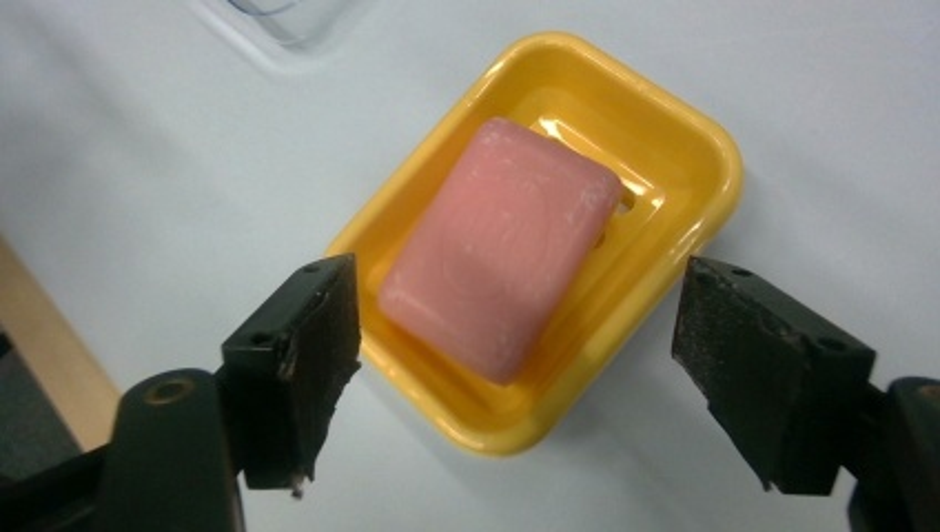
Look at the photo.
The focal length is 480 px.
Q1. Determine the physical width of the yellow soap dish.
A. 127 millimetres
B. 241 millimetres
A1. A

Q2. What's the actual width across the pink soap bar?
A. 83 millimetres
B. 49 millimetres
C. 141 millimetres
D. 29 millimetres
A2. B

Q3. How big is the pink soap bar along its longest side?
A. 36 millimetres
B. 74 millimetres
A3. B

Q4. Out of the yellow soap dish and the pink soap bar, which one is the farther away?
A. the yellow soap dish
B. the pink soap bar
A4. A

